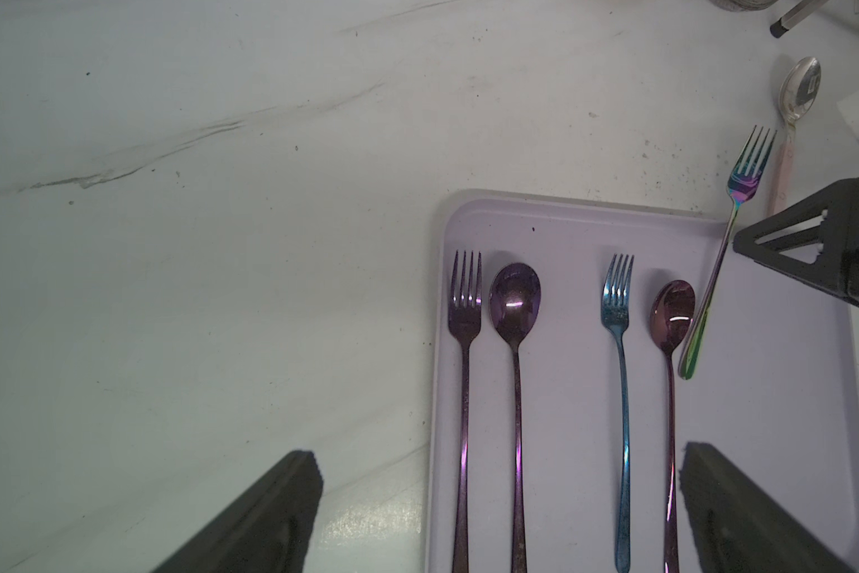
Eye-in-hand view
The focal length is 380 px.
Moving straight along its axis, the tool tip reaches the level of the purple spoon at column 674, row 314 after 18.1 centimetres.
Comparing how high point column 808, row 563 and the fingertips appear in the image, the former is lower.
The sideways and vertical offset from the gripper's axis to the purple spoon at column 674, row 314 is 15.9 centimetres to the right and 9.1 centimetres down.
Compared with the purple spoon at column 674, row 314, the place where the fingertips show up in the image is lower.
